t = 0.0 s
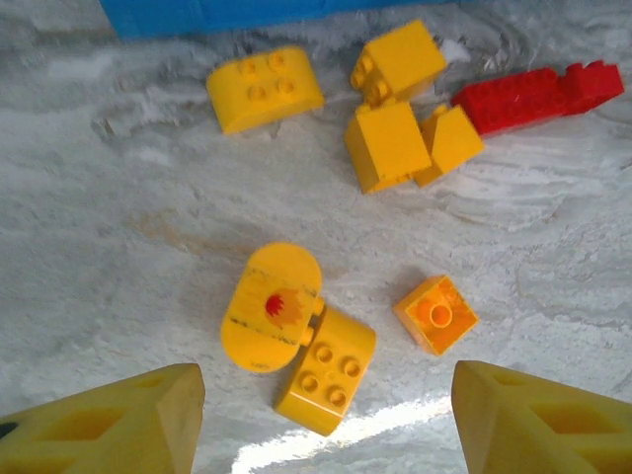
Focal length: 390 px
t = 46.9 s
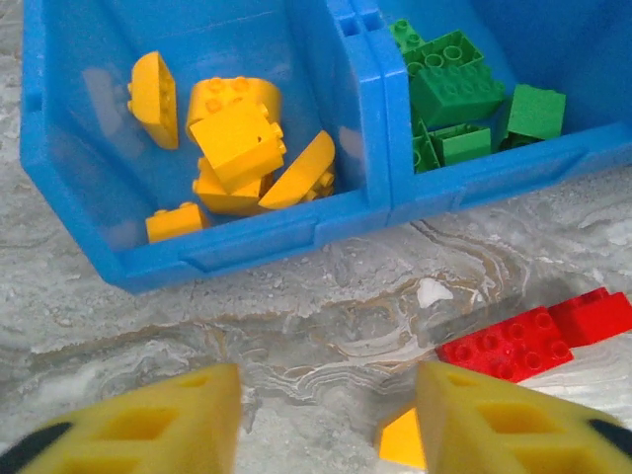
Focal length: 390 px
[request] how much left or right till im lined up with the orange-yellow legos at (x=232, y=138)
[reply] left by 50 mm
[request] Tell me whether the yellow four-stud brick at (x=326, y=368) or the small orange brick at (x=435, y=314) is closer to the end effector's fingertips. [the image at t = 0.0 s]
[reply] the yellow four-stud brick
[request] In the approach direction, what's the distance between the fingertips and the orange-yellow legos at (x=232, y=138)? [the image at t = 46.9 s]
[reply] about 142 mm
